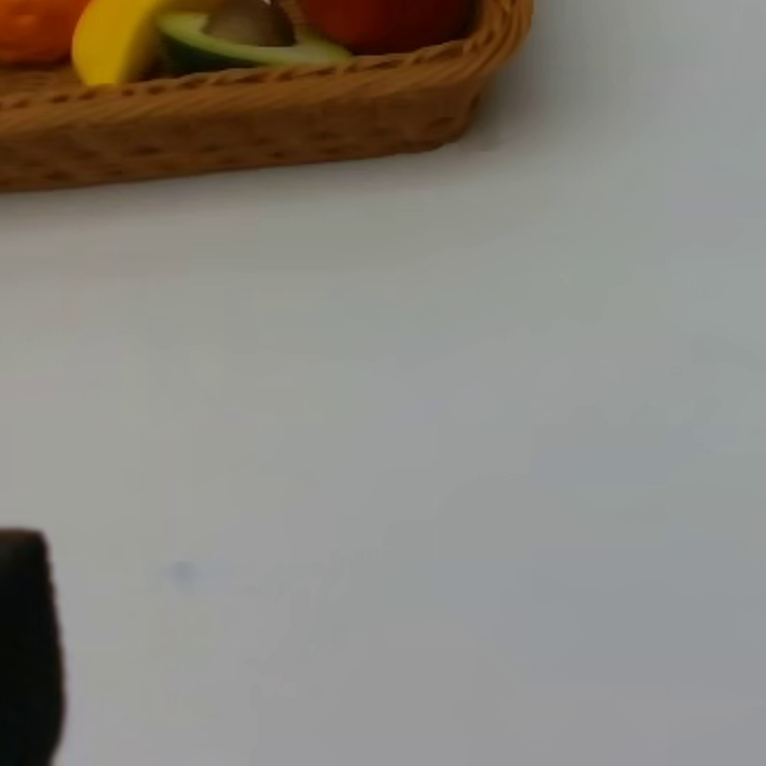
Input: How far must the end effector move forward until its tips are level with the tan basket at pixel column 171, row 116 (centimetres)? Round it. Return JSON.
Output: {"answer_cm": 37}
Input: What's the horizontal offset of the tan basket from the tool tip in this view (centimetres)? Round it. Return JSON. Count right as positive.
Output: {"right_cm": -14}
